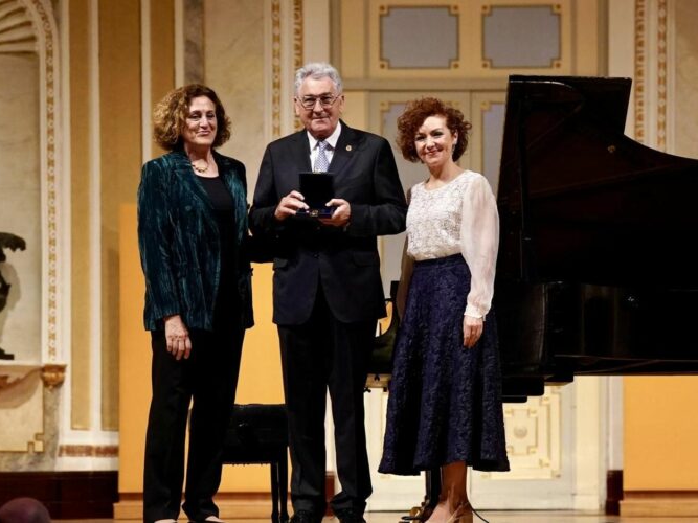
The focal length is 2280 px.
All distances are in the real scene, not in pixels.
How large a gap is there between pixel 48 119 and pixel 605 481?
13.0 ft

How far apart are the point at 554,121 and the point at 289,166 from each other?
1.37 m

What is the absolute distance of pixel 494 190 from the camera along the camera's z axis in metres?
14.8

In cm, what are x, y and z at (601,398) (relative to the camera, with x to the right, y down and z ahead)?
(152, 82, 1377)

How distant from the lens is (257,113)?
45.0ft

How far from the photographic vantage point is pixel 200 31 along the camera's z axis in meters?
13.7

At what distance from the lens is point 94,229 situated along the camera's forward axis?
13612 mm

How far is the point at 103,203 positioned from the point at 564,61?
2.92m

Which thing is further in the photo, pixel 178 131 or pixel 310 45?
pixel 310 45

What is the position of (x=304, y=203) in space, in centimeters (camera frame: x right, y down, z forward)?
(-14, -18, 714)

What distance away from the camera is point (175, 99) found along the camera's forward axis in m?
7.51

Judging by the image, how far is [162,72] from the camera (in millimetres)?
13679

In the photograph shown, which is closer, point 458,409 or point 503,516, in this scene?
point 458,409

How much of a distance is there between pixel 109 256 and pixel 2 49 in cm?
143

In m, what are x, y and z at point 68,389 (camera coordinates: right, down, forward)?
(-1.67, 0.76, 13.56)

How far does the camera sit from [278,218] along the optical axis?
7.26m

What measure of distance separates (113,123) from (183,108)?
628 centimetres

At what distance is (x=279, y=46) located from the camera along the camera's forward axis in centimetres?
1376

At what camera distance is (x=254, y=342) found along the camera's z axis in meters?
13.3

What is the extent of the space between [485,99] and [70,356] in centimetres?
296
